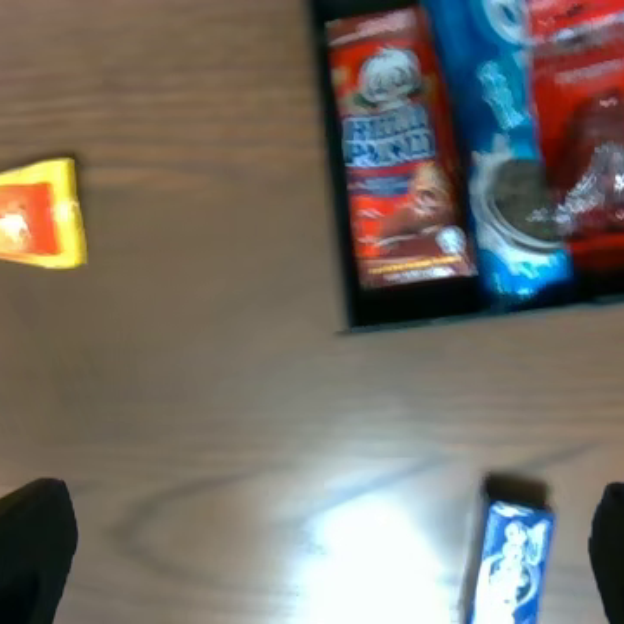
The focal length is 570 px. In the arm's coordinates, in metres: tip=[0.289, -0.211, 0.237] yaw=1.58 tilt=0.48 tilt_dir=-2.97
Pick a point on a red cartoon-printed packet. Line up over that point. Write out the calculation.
Red cartoon-printed packet: at (604, 40)
Where the gripper would land: (360, 378)
Error right in the picture: about 0.121 m
Error up in the picture: about 0.176 m
Picture right, in the arm's axes = (cos(yaw), sin(yaw)) = (cos(1.58), sin(1.58)) = (-0.009, 1.000)
Picture up, in the arm's axes = (-sin(yaw), cos(yaw)) = (-1.000, -0.009)
Move = error right * picture right + error up * picture up = 0.121 * (-0.009, 1.000) + 0.176 * (-1.000, -0.009) = (-0.177, 0.119) m
New position = tip + move = (0.289, -0.211) + (-0.177, 0.119) = (0.112, -0.092) m
Distance to move = sqrt((-0.177)^2 + 0.119^2) = 0.213 m
Lined up to begin with (within 0.02 m)? 0.213 >= 0.02, so no
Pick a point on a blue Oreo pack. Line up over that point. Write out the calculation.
Blue Oreo pack: at (507, 595)
Where the gripper would land: (360, 378)
Error right in the picture: about 0.082 m
Error up in the picture: about -0.115 m
Picture right, in the arm's axes = (cos(yaw), sin(yaw)) = (cos(1.58), sin(1.58)) = (-0.009, 1.000)
Picture up, in the arm's axes = (-sin(yaw), cos(yaw)) = (-1.000, -0.009)
Move = error right * picture right + error up * picture up = 0.082 * (-0.009, 1.000) + (-0.115) * (-1.000, -0.009) = (0.114, 0.083) m
New position = tip + move = (0.289, -0.211) + (0.114, 0.083) = (0.403, -0.128) m
Distance to move = sqrt(0.114^2 + 0.083^2) = 0.141 m
Lined up to begin with (within 0.02 m)? 0.141 >= 0.02, so no
